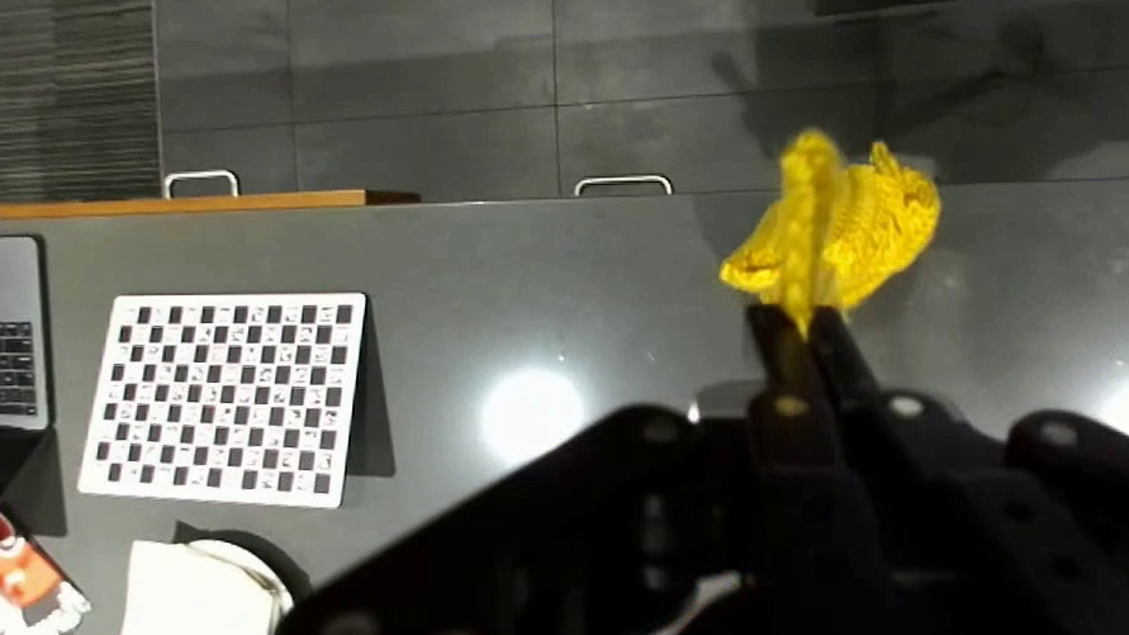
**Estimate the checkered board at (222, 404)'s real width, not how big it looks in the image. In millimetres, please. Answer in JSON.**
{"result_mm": 204}

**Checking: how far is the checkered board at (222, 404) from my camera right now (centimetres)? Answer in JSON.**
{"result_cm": 92.3}

